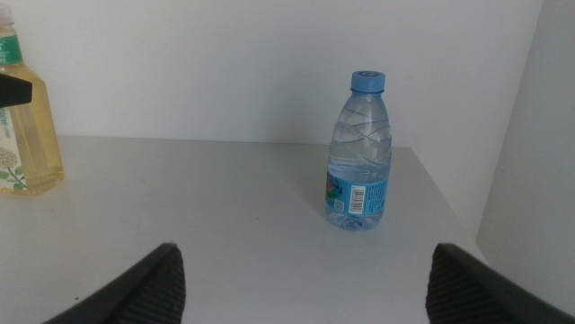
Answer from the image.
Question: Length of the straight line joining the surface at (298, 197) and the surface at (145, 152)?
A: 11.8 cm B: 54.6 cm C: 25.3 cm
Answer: C

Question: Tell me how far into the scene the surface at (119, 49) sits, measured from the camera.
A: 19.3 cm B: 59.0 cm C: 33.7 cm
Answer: B

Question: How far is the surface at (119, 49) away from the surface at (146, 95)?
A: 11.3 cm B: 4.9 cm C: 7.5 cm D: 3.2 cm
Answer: C

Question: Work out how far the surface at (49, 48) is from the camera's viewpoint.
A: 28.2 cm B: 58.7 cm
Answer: B

